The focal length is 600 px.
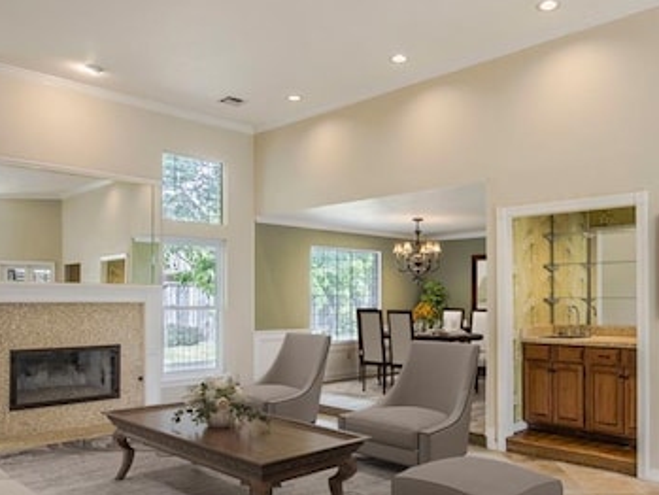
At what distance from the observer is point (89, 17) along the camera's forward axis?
17.6 feet

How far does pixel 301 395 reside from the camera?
555cm

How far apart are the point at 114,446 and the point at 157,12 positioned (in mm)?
3765

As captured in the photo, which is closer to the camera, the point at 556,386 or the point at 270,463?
the point at 270,463

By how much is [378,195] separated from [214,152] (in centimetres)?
250

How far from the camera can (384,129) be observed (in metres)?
6.57

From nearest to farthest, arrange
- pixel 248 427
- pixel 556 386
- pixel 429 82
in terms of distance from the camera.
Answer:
pixel 248 427 → pixel 556 386 → pixel 429 82

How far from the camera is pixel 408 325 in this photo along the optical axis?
8.07m

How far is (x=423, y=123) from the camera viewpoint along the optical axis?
20.1 feet

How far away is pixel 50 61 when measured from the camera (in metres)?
6.35

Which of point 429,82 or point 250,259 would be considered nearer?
point 429,82

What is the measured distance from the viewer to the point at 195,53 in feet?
19.7

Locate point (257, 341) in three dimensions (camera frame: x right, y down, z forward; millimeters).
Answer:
(-946, 1300, 8347)

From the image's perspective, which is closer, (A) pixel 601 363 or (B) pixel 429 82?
(A) pixel 601 363

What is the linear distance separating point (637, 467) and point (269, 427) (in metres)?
2.81

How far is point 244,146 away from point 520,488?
6.44 m

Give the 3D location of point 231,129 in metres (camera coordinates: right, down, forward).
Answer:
(-1.22, -1.51, 8.18)

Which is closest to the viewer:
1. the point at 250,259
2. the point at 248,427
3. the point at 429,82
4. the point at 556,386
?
the point at 248,427

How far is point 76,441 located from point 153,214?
2673 millimetres

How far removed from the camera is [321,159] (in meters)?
7.36

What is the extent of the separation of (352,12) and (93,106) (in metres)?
3.47

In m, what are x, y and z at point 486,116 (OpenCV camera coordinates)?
(1.47, -1.22, 5.52)

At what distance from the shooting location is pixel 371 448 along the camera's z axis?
14.5ft
